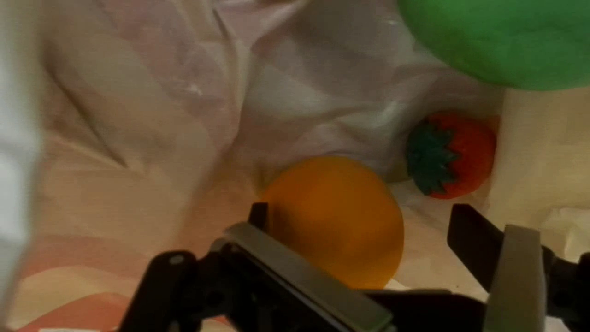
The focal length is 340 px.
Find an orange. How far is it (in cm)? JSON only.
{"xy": [341, 230], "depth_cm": 14.7}
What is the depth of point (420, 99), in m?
0.16
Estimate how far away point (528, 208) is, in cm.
16.7
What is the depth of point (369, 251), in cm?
15.1
